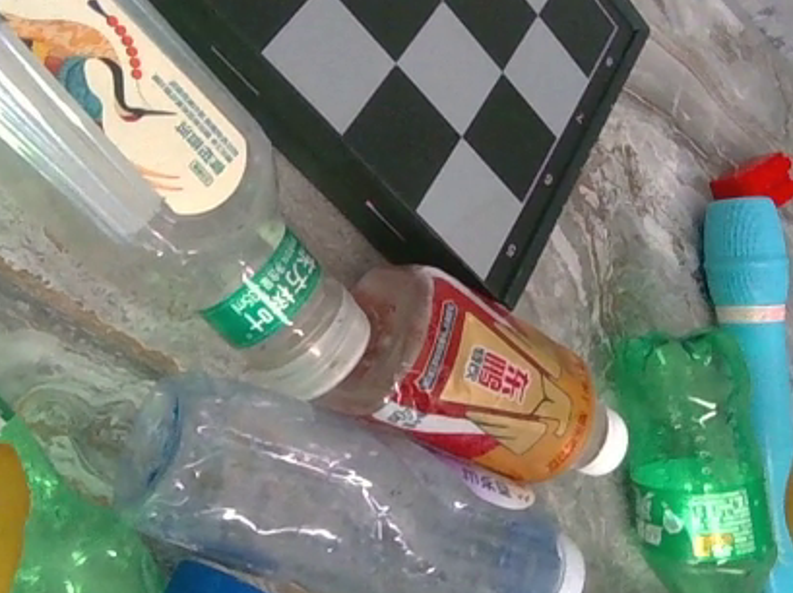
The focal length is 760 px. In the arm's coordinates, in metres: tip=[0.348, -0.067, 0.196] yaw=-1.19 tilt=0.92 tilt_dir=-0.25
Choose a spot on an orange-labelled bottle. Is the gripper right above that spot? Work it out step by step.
Orange-labelled bottle: at (479, 380)
Going straight down, the gripper lands at: (47, 427)
Gap right in the picture ≈ 0.125 m
Gap up in the picture ≈ 0.014 m
Picture right, in the arm's axes = (cos(yaw), sin(yaw)) = (cos(-1.19), sin(-1.19)) = (0.372, -0.928)
Picture up, in the arm's axes = (-sin(yaw), cos(yaw)) = (0.928, 0.372)
Move = gap right × picture right + gap up × picture up = 0.125 × (0.372, -0.928) + 0.014 × (0.928, 0.372) = (0.059, -0.111) m
Goal = tip + move = (0.348, -0.067) + (0.059, -0.111) = (0.407, -0.178) m
Length of the move = √(0.059² + (-0.111)²) = 0.126 m
Lined up (within 0.02 m)? 0.126 ≥ 0.02, so no
